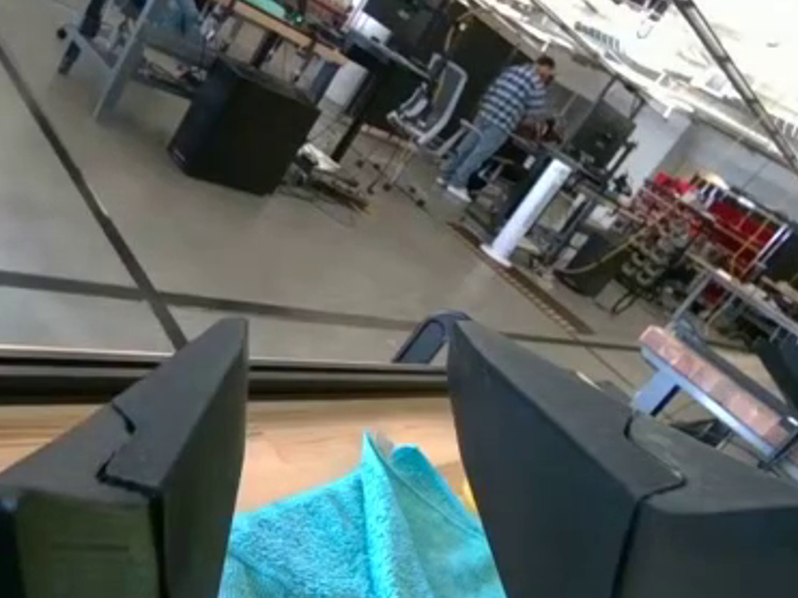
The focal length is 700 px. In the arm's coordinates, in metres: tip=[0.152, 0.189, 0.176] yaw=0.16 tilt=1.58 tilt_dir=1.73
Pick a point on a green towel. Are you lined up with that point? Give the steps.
Green towel: at (366, 547)
Spot straight below the gripper: below the picture
Error right in the picture ≈ 0.140 m
Error up in the picture ≈ 0.205 m
Picture right, in the arm's axes = (cos(yaw), sin(yaw)) = (cos(0.16), sin(0.16)) = (0.987, 0.159)
Picture up, in the arm's axes = (-sin(yaw), cos(yaw)) = (-0.159, 0.987)
Move = error right · picture right + error up · picture up = 0.140 · (0.987, 0.159) + 0.205 · (-0.159, 0.987) = (0.106, 0.225) m
New position = tip + move = (0.152, 0.189) + (0.106, 0.225) = (0.258, 0.414) m
Distance to move = √(0.106² + 0.225²) = 0.249 m
Lined up (within 0.02 m)? 0.249 ≥ 0.02, so no
